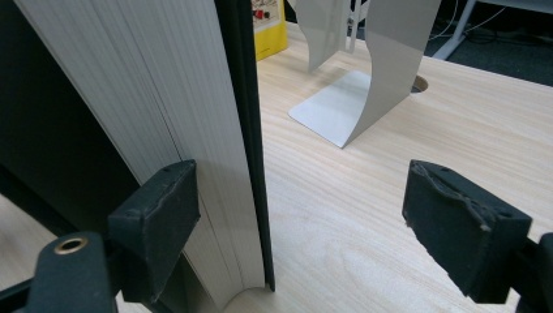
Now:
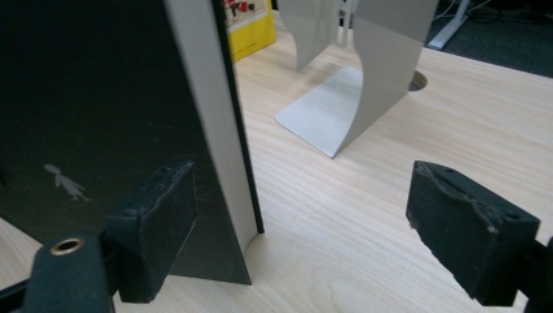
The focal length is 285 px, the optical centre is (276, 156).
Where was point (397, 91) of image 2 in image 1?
[400, 93]
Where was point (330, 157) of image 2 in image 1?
[340, 147]
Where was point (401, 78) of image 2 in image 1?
[403, 82]
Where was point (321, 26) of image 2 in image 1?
[331, 32]
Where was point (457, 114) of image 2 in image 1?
[455, 113]
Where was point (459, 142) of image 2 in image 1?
[458, 137]
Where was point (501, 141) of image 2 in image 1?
[496, 136]
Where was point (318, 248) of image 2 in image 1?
[331, 224]
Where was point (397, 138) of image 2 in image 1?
[401, 133]
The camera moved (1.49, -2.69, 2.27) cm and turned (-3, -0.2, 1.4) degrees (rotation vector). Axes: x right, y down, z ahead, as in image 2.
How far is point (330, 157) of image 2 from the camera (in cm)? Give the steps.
In image 1: (340, 147)
Lens distortion: small
Without the rotation = (340, 147) rotated by (3, 0.2, -1.4) degrees = (341, 130)
Parallax in y = 130 - 157 = -27 px
Pixels from centre = 130 - 156 = -26 px
Depth = (focal length * move down - pixels from centre * move ahead) / parallax = (285 * (-2.69) - (-26) * 2.27) / (-27) = (-766.65 - (-59.02)) / (-27) = -707.63 / (-27) = 26.2 cm
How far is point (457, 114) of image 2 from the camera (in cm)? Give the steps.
In image 1: (455, 113)
Lens distortion: small
Without the rotation = (455, 113) rotated by (3, 0.2, -1.4) degrees = (457, 93)
Parallax in y = 93 - 114 = -21 px
Pixels from centre = 93 - 156 = -63 px
Depth = (focal length * move down - pixels from centre * move ahead) / parallax = (285 * (-2.69) - (-63) * 2.27) / (-21) = (-766.65 - (-143.01)) / (-21) = -623.64 / (-21) = 29.7 cm
